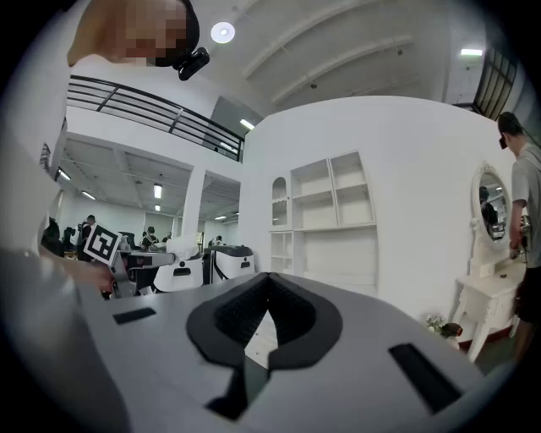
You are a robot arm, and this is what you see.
<question>Range to the spot at [188, 231]?
(A) 0.9 m (B) 3.2 m (C) 1.7 m (D) 6.0 m</question>
<answer>(C)</answer>
<question>Tell me the distance between the camera and the spot at [330, 242].
(A) 0.5 m (B) 0.7 m (C) 1.2 m</question>
<answer>(C)</answer>
<question>Depth ordering question: the spot at [186, 131] in front of the spot at [168, 147] relative to the camera?
(A) Yes (B) No</question>
<answer>(B)</answer>
<question>How much distance separates the camera from the spot at [166, 221]?
(A) 5.6 m (B) 8.7 m</question>
<answer>(A)</answer>
<question>the depth at the spot at [156, 210]?
(A) 4.7 m (B) 14.7 m (C) 8.3 m (D) 26.0 m</question>
<answer>(A)</answer>
<question>what is distance of the spot at [232, 196] to the camera
(A) 9.9 m (B) 3.7 m (C) 6.0 m</question>
<answer>(B)</answer>
